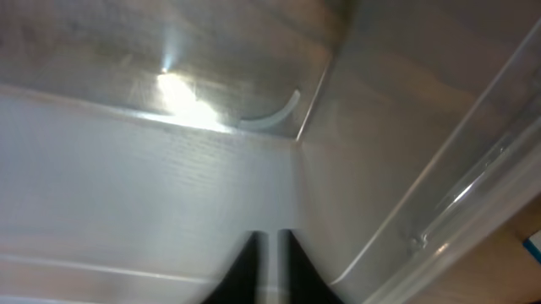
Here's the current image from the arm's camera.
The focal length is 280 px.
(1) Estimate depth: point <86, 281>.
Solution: Approx. 257 mm.
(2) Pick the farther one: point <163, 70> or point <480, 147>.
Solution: Point <480, 147>.
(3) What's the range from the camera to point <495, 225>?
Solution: Approx. 209 mm.
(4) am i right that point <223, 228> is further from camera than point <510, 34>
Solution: Yep.
